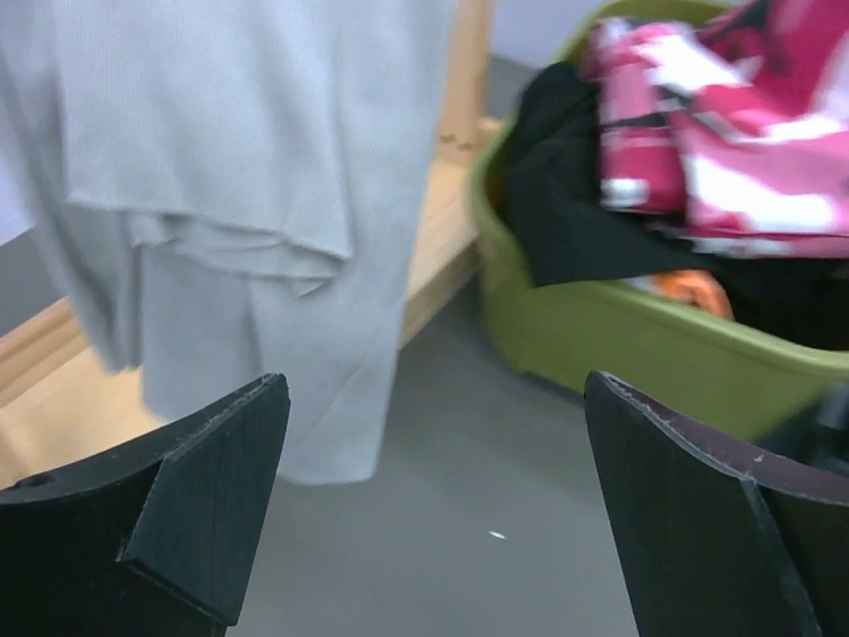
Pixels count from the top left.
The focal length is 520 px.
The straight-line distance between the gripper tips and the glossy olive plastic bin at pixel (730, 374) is 22.0 centimetres.
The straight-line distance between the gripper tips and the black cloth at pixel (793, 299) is 29.5 centimetres.
